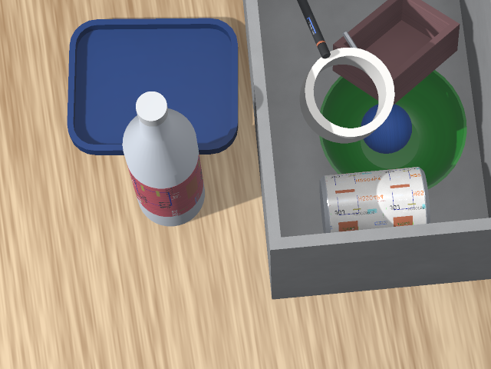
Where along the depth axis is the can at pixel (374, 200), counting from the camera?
183 centimetres
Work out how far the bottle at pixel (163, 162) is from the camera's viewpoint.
176 centimetres
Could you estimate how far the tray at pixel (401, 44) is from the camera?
196 centimetres
